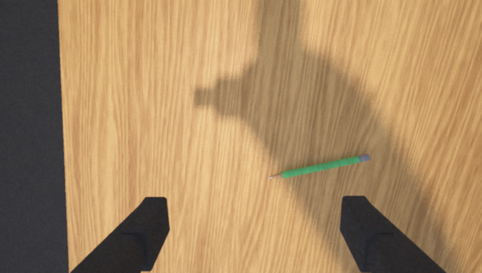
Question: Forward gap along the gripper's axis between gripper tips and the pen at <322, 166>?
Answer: ~26.3 cm.

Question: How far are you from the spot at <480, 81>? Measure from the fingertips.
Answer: ~37.8 cm.

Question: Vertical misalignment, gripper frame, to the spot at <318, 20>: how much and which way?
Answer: 8.0 cm up.

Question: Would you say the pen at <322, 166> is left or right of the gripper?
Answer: Right.

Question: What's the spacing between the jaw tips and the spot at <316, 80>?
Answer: ~28.4 cm.

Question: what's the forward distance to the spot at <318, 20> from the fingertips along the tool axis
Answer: ~27.5 cm.

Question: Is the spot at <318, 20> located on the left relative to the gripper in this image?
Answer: No.

